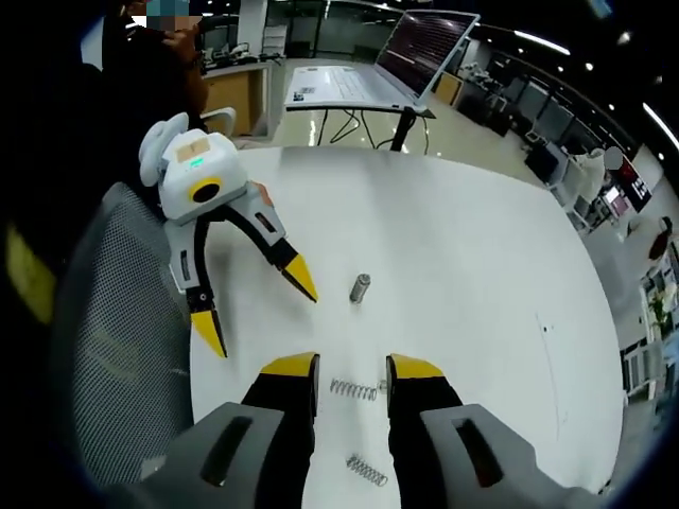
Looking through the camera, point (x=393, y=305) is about 11.4 inches away.
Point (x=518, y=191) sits 21.9 inches from the camera.
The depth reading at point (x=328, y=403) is 8.3 inches.
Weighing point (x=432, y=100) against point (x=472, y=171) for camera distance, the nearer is point (x=472, y=171).
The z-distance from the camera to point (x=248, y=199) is 7.5 inches.
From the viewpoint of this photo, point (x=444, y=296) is 12.1 inches away.
